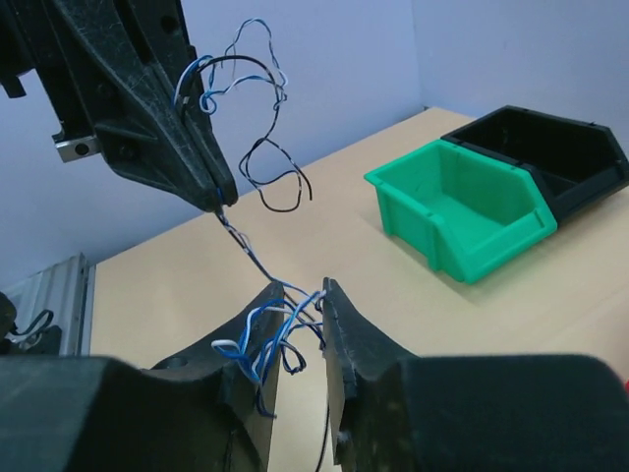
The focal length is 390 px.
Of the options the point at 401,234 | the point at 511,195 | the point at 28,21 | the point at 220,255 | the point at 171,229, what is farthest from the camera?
the point at 171,229

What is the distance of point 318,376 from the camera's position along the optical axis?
1.206 ft

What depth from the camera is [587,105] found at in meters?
0.51

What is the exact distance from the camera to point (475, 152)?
1.495 feet

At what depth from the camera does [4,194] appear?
1.976ft

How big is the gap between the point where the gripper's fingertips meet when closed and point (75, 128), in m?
0.15

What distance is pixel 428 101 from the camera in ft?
2.69

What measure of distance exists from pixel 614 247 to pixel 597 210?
0.06 meters

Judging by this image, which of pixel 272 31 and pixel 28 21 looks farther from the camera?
pixel 272 31

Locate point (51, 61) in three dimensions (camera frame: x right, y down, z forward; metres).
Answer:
(-0.116, -0.078, 0.168)

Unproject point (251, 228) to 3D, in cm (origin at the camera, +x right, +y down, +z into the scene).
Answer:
(-10.2, -1.6, 60.7)

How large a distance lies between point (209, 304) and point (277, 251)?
4.58 inches

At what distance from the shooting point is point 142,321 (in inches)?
19.74

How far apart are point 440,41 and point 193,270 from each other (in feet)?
1.94

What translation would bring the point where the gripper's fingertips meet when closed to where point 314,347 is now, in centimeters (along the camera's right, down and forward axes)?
(0.4, 9.1, 24.6)

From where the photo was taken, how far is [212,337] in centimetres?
9.1

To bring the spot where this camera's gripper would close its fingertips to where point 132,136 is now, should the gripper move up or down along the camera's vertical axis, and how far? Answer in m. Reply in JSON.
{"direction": "up", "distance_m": 0.066}

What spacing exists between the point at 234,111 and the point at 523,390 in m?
0.71

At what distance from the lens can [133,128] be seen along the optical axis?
175mm

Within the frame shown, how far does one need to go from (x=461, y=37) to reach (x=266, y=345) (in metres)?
0.72

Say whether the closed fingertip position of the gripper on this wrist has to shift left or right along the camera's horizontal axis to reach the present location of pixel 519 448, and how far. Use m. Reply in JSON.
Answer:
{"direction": "right", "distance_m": 0.021}

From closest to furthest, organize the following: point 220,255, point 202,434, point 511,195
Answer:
point 202,434, point 511,195, point 220,255

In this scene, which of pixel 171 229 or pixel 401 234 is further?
pixel 171 229

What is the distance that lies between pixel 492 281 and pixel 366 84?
51.1 centimetres

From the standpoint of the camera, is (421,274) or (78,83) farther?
(421,274)

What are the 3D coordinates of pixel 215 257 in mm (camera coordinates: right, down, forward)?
(-148, 27, 572)

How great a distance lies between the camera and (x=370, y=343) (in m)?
0.09
